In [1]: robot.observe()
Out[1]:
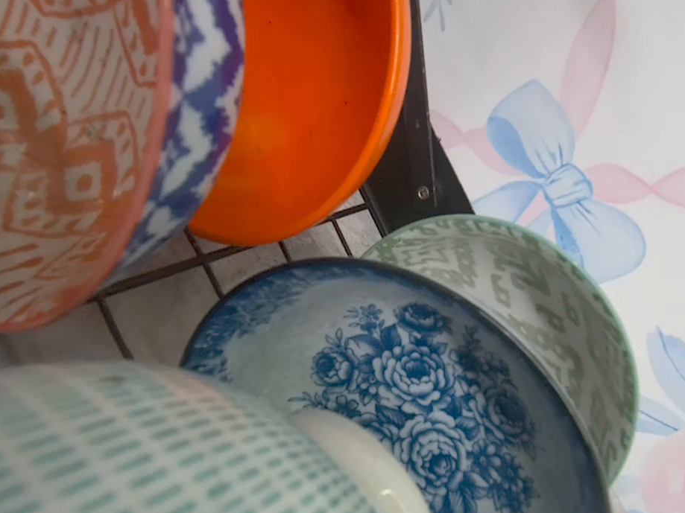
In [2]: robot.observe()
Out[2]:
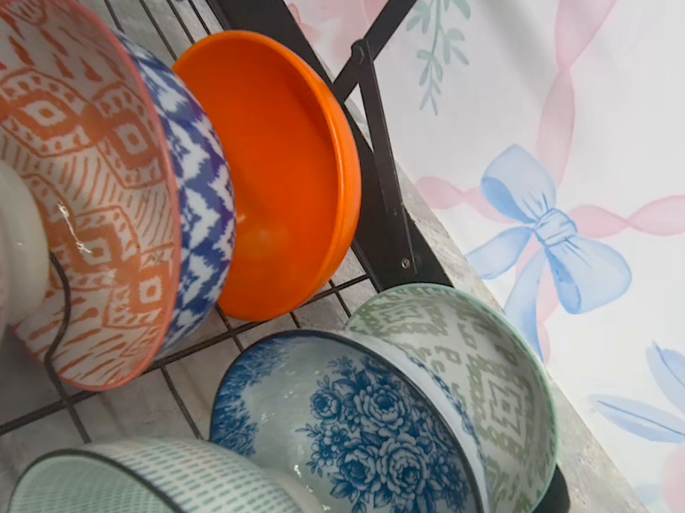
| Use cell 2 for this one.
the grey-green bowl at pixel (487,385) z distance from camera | 23.2 cm |
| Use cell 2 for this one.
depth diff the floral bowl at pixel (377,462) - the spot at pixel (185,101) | 6.1 cm |
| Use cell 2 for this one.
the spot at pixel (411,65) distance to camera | 42.0 cm |
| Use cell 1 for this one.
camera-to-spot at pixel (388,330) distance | 15.2 cm |
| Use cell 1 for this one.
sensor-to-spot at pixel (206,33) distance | 8.9 cm |
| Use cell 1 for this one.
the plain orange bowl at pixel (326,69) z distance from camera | 16.7 cm |
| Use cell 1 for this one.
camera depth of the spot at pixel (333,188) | 15.9 cm |
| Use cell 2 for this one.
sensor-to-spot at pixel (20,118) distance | 21.3 cm |
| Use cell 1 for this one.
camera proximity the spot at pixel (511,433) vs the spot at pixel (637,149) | the spot at pixel (511,433) |
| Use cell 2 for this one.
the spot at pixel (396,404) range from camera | 21.5 cm |
